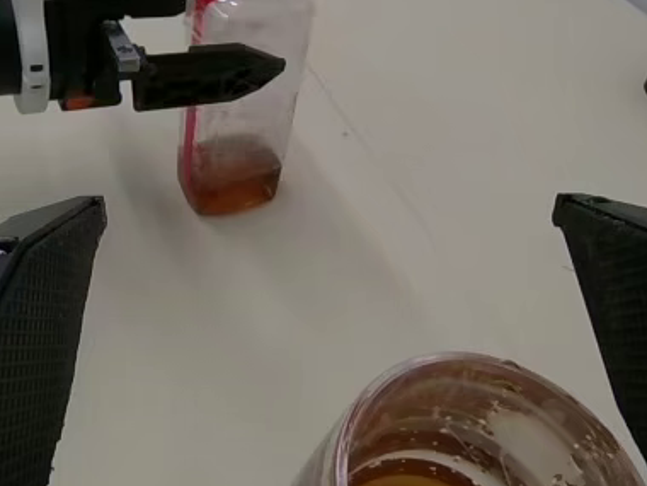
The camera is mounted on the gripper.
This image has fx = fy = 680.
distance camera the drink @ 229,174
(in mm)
Roughly 359 millimetres

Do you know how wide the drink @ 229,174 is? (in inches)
Roughly 2.2 inches

